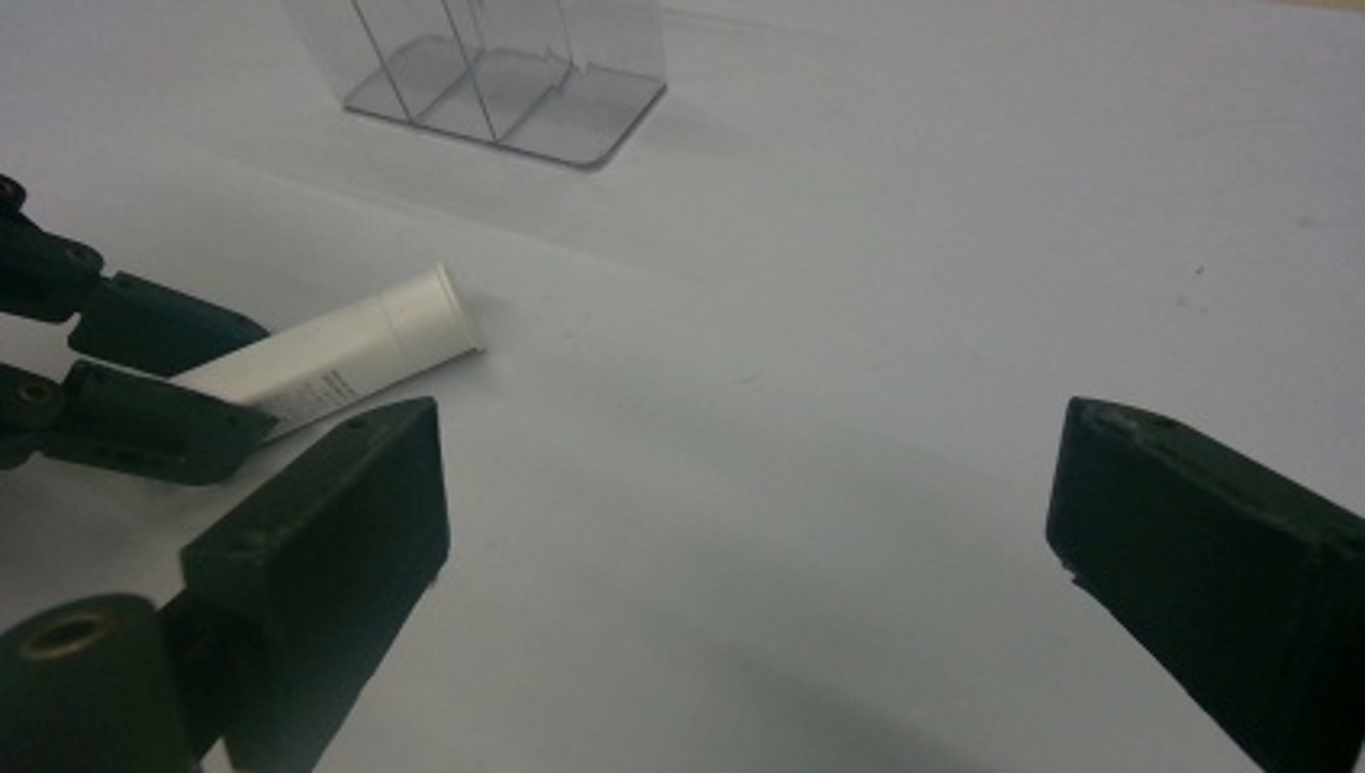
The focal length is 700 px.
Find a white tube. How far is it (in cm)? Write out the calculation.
Position in the image: (323, 362)
Edges: (236, 402), (458, 307)
Apparent span = √((458 - 236)² + (402 - 307)²) = 241 px
True span ≈ 5.9 cm
Distance = focal length · true span / apparent span = 700 · 5.9 / 241 = 17.1 cm
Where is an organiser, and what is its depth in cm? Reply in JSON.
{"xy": [529, 75], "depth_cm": 22.1}
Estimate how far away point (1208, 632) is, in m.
0.070
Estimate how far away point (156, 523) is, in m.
0.179
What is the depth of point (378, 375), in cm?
18.5
